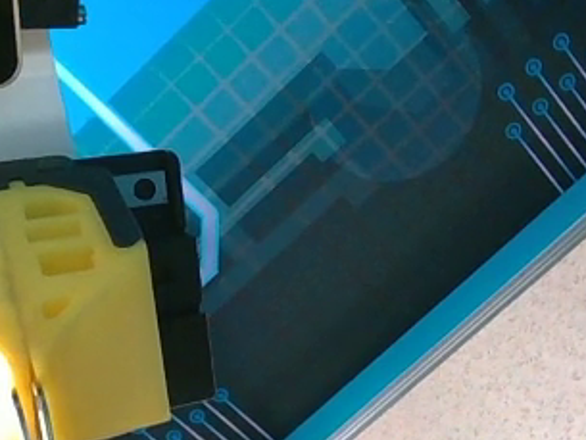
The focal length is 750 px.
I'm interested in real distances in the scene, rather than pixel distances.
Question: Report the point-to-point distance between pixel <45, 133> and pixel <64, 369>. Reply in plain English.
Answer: The estimated distance from pixel <64, 369> to pixel <45, 133> is 0.095 m.

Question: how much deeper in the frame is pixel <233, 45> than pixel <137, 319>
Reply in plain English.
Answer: Relative to the camera, pixel <233, 45> is deeper than pixel <137, 319> by 0.599 m.

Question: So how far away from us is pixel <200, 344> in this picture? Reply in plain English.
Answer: Judging by eye, pixel <200, 344> is 0.193 m from the camera.

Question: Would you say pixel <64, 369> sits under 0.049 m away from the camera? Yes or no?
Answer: no

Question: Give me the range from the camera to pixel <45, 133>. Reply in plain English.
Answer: Judging by eye, pixel <45, 133> is 0.188 m from the camera.

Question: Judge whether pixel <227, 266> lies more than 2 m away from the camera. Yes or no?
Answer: no

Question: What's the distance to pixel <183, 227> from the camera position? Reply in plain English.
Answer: The camera is separated from pixel <183, 227> by 0.206 m.

